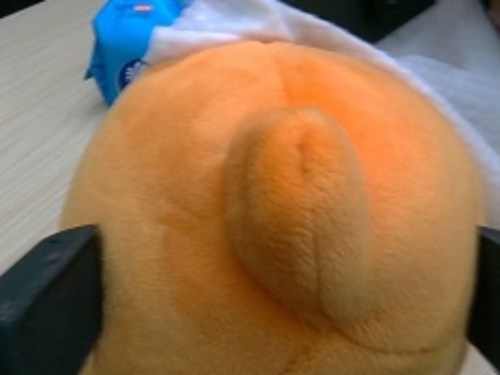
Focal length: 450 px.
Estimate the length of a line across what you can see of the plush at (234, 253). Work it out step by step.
Actual span ≈ 7.0 cm
Endpoints: (103, 253), (474, 253)
Apparent span = 474 − 103 = 371 px
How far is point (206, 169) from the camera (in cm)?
7.8
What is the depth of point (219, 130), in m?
0.09
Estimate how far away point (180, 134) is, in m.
0.08
